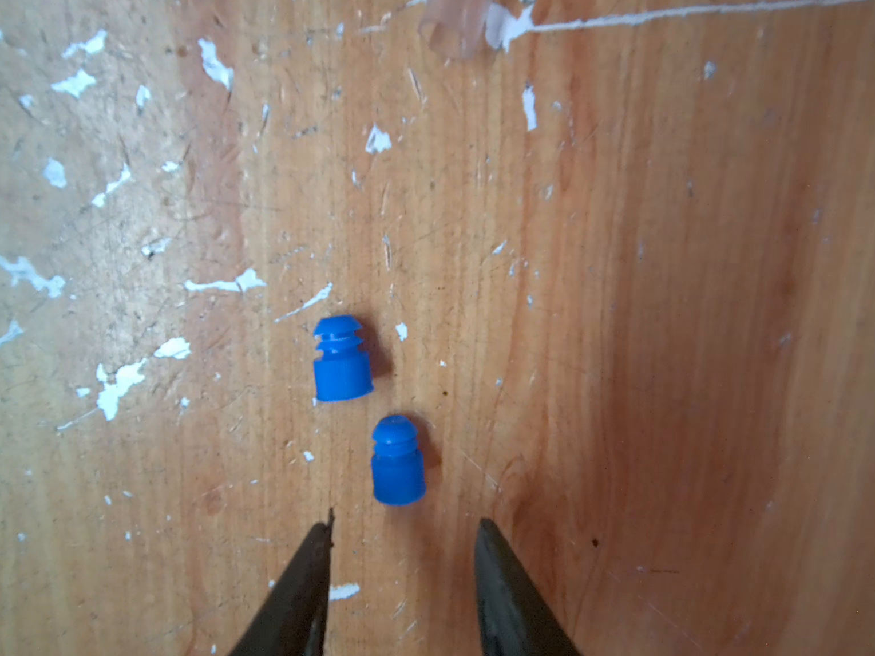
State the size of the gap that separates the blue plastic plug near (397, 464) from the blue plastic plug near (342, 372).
12 millimetres
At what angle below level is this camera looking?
74 degrees
